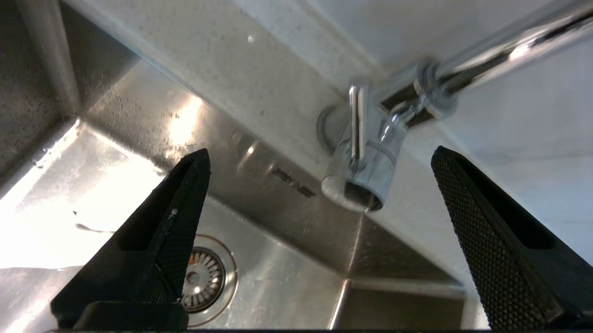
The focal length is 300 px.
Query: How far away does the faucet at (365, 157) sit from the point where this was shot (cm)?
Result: Approximately 20.1cm.
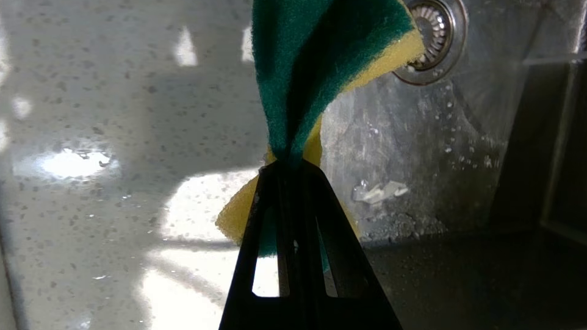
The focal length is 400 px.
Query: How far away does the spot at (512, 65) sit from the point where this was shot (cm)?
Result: Approximately 55.4cm.
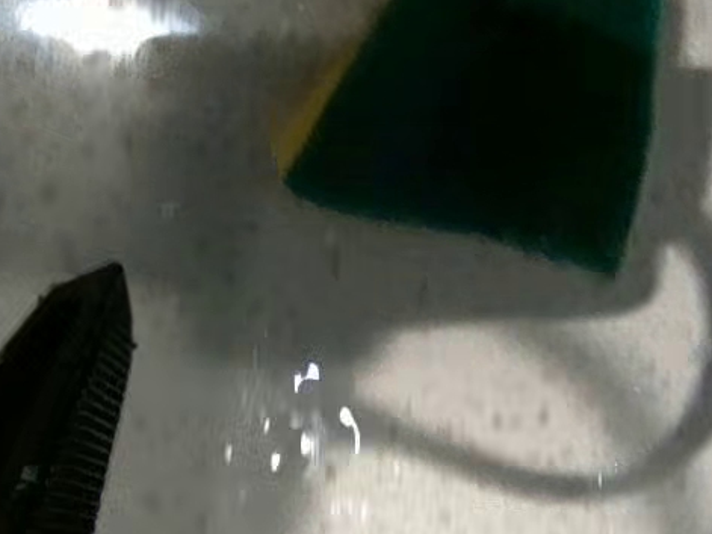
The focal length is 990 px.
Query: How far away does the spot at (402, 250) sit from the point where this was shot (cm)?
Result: Approximately 16.7cm.
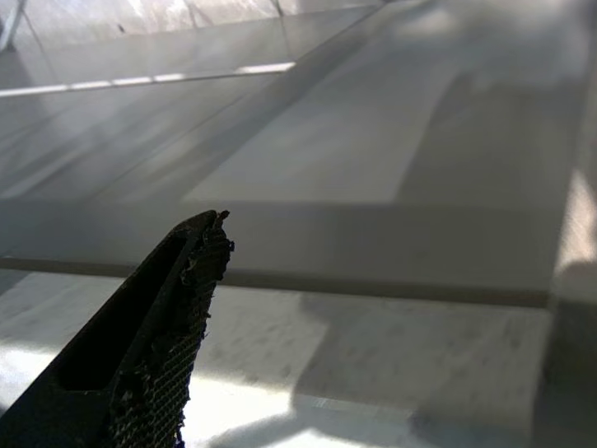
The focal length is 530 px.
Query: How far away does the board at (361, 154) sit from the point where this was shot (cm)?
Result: Approximately 31.0cm.
